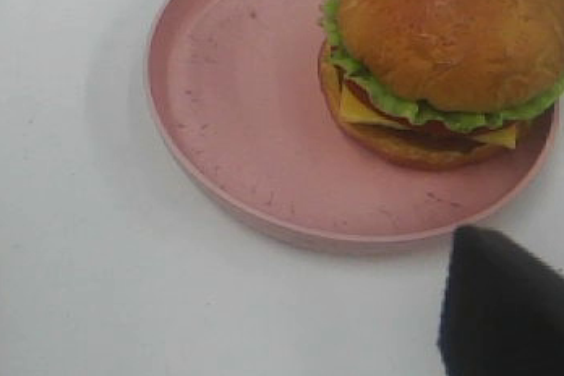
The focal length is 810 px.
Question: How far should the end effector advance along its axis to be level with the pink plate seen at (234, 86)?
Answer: Looks like 299 mm.

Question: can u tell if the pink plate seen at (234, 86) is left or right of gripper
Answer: My answer: right.

